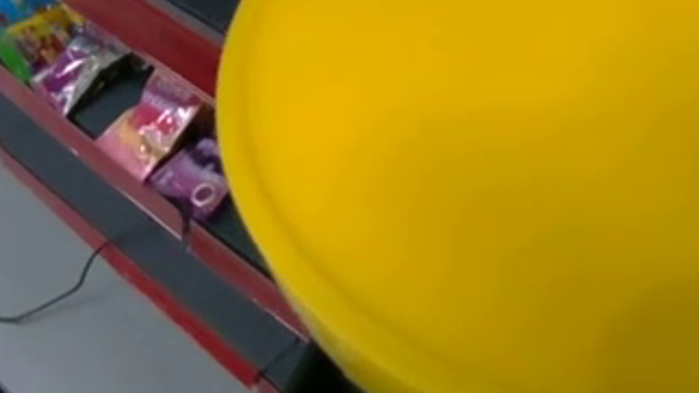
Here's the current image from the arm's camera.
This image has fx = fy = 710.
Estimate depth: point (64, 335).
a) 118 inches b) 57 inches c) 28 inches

b

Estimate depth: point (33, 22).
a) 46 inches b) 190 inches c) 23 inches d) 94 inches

a

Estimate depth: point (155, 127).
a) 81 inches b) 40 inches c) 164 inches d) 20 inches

b

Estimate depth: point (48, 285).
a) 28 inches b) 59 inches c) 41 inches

b

